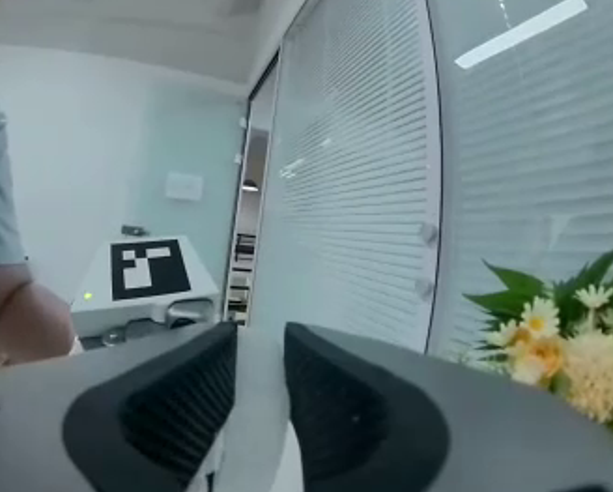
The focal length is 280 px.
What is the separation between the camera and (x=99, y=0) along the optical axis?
153.6 centimetres

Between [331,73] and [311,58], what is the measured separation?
11.04 inches

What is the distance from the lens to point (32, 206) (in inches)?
63.32

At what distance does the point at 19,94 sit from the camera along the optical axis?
1.40 meters

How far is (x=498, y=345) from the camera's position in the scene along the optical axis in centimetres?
21.4

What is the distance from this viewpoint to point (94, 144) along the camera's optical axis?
1.77 m

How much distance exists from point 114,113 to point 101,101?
15.9cm

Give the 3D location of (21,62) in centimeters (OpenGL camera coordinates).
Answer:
(-243.1, 148.1, -134.2)

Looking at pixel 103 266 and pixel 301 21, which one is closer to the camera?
pixel 103 266

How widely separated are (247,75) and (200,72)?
44.2 centimetres

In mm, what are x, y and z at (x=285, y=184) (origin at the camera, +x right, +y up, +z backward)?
(-92, 272, -1233)

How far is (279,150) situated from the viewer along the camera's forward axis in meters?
1.34

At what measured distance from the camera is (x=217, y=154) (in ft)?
7.29

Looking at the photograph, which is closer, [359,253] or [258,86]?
[359,253]

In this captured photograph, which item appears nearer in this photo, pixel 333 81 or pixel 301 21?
pixel 333 81

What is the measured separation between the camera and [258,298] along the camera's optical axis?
1.38 m

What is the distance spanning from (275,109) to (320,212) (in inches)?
34.96

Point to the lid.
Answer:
(245,444)
